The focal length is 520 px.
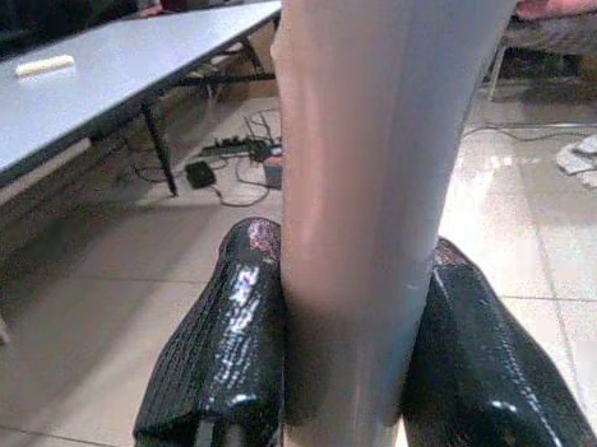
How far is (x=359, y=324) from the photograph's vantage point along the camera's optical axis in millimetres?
67

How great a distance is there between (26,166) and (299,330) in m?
0.652

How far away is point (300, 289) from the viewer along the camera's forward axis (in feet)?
0.223

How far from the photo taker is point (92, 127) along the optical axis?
2.327 feet

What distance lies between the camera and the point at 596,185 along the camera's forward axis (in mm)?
1488

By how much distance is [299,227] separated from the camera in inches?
2.47

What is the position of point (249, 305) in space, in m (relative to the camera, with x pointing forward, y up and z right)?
(0.068, -0.011, -0.006)

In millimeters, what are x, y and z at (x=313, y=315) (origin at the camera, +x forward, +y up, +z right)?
(68, -12, 2)

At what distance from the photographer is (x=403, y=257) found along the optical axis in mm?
62

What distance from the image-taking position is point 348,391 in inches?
2.94

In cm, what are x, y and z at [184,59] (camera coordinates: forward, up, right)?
(95.0, 30.6, -21.2)

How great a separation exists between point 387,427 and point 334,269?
3.5 centimetres

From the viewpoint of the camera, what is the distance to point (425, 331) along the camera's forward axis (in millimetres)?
74

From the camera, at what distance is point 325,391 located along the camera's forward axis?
0.248ft
